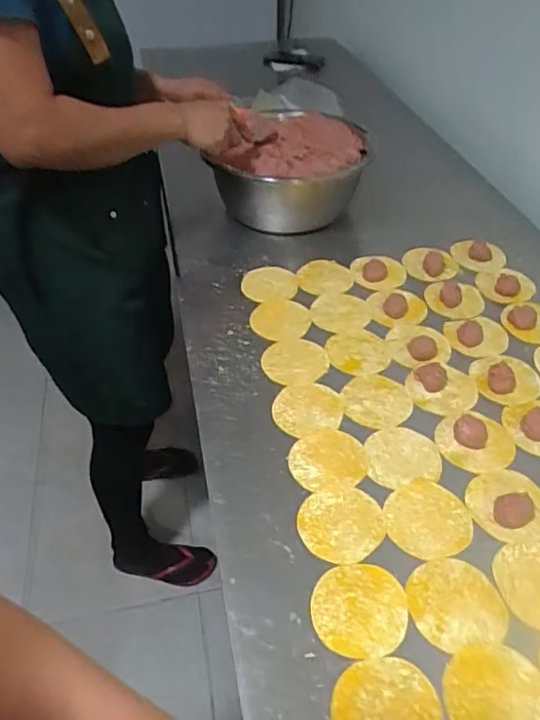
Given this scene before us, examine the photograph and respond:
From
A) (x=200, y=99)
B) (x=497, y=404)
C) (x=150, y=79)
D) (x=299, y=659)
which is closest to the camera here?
(x=299, y=659)

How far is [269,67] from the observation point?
142.5cm

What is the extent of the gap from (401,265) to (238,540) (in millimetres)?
474

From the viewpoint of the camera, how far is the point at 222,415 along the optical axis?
2.169ft

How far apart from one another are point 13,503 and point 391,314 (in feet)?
3.835

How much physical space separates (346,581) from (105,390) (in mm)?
568

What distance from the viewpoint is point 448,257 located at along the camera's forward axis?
2.743 feet

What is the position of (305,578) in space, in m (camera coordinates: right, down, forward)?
(0.033, 0.199, 0.521)

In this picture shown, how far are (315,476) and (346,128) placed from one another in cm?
59.9

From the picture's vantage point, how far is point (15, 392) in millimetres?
2041

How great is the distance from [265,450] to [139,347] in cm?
40.2

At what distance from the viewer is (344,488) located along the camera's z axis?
1.931 feet

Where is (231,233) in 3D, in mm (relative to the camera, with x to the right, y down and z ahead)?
(-65, -214, 967)

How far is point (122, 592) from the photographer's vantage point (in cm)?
133.7

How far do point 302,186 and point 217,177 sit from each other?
0.441ft

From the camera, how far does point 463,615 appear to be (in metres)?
0.495

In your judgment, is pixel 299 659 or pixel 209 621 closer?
pixel 299 659

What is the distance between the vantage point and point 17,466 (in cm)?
151.4

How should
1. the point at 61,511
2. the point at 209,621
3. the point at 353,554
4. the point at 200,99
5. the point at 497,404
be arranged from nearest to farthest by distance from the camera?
1. the point at 353,554
2. the point at 497,404
3. the point at 200,99
4. the point at 209,621
5. the point at 61,511

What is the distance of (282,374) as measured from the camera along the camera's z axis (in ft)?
2.315

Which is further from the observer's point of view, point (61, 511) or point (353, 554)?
point (61, 511)

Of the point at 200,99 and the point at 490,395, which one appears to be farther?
the point at 200,99

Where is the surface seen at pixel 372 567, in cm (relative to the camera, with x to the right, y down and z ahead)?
(9.5, 19.1, 52.5)
